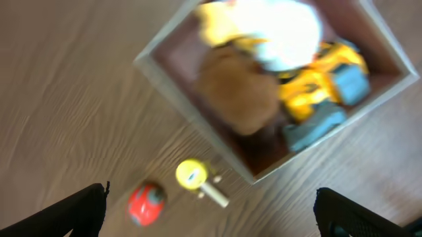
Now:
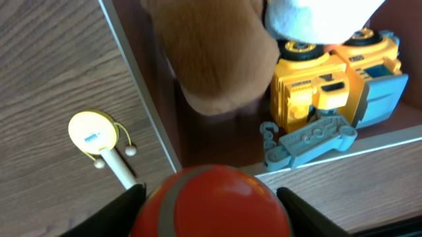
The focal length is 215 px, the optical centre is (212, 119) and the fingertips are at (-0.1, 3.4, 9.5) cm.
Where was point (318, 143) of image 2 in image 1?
[319, 123]
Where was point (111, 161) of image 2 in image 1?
[207, 189]
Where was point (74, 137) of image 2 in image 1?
[182, 180]
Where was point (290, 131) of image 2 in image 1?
[302, 124]
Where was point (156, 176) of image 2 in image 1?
[240, 193]
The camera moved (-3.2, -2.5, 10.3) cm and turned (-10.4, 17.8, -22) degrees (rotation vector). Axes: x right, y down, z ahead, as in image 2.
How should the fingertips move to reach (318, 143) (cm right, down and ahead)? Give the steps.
In image 1: (319, 123)
Lens distortion: small
With the camera's turn undone = (319, 123) rotated by (10.4, -17.8, 22) degrees = (245, 110)
Shift in x = 245 - 318 = -73 px
Pixels from centre = 245 - 212 = 33 px
Depth = (focal length * move right - pixels from centre * move ahead) / shift = (215 * (-3.2) - 33 * 10.3) / (-73) = (-688 - 339.9) / (-73) = -1027.9 / (-73) = 14.1 cm
Right of the camera = (x - centre x) * depth / focal length = (318 - 212) * 14.1 / 215 = 7.0 cm
Down from the camera = (y - centre y) * depth / focal length = (143 - 119) * 14.1 / 215 = 1.6 cm
Offset = (right, down, depth) - fingertips = (7.0, 1.6, 14.1) - (-0.1, 3.4, 9.5) = (7.1, -1.8, 4.6) cm
Is that point where the fingertips would close? no
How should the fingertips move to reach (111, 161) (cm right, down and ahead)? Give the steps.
In image 1: (207, 189)
Lens distortion: small
With the camera's turn undone = (207, 189) rotated by (10.4, -17.8, 22) degrees = (121, 132)
Shift in y = 132 - 161 = -29 px
Pixels from centre = 132 - 119 = 13 px
Depth = (focal length * move down - pixels from centre * move ahead) / shift = (215 * (-2.5) - 13 * 10.3) / (-29) = (-537.5 - 133.9) / (-29) = -671.4 / (-29) = 23.2 cm
Right of the camera = (x - centre x) * depth / focal length = (111 - 212) * 23.2 / 215 = -10.9 cm
Down from the camera = (y - centre y) * depth / focal length = (161 - 119) * 23.2 / 215 = 4.5 cm
Offset = (right, down, depth) - fingertips = (-10.9, 4.5, 23.2) - (-0.1, 3.4, 9.5) = (-10.8, 1.1, 13.7) cm
Is that point where the fingertips would close? no
